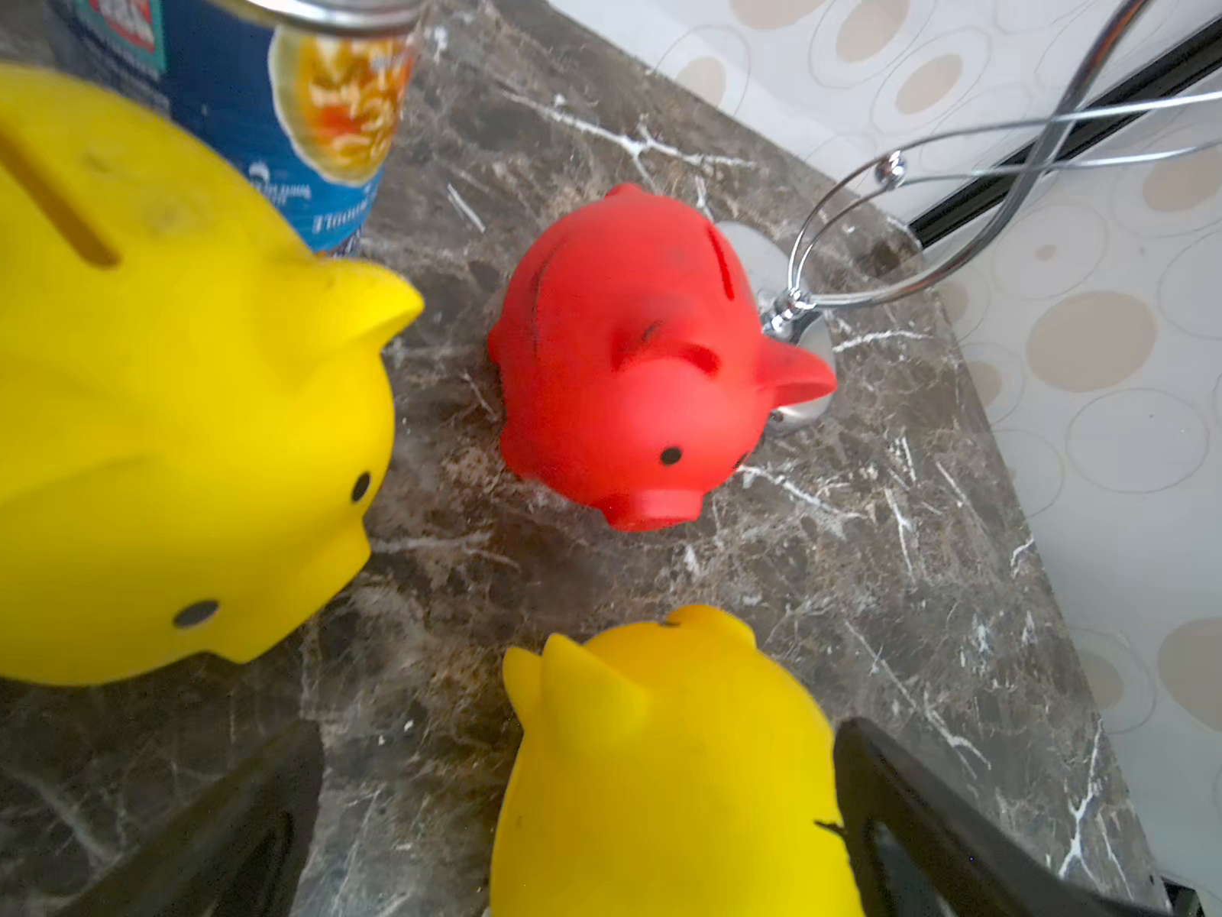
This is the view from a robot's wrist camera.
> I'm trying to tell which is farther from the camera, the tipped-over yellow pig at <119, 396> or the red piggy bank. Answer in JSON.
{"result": "red piggy bank"}
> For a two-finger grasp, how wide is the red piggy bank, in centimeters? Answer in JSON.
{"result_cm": 11.0}
